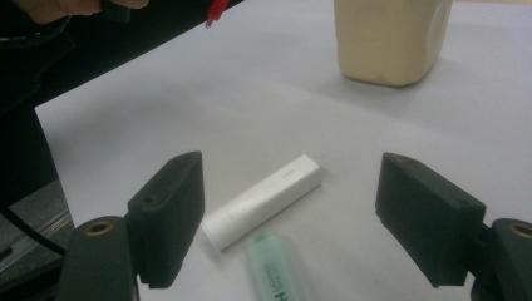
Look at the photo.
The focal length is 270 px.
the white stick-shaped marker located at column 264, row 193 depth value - 18.3 centimeters.
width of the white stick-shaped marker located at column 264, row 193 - 2.5 centimeters.
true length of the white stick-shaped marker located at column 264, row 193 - 8.7 centimeters.
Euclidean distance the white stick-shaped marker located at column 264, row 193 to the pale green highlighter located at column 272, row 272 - 5.1 centimeters.
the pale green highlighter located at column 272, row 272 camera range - 15.0 centimeters.
